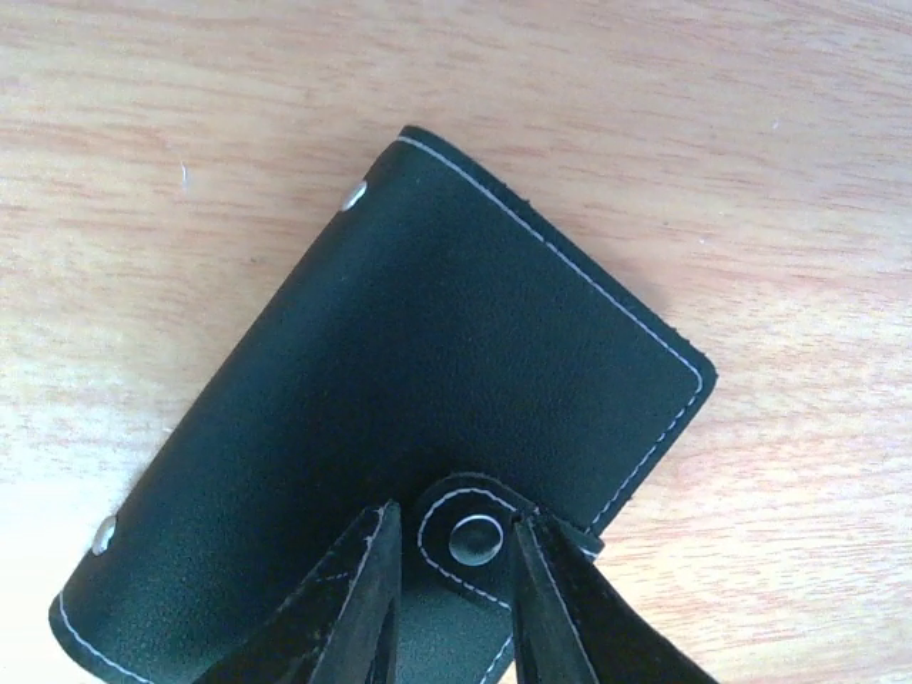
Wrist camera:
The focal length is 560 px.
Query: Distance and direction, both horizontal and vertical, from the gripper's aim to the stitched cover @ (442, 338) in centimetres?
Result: Left 0.2 centimeters, up 3.1 centimeters
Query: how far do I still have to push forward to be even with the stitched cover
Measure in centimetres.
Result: Roughly 1.3 centimeters
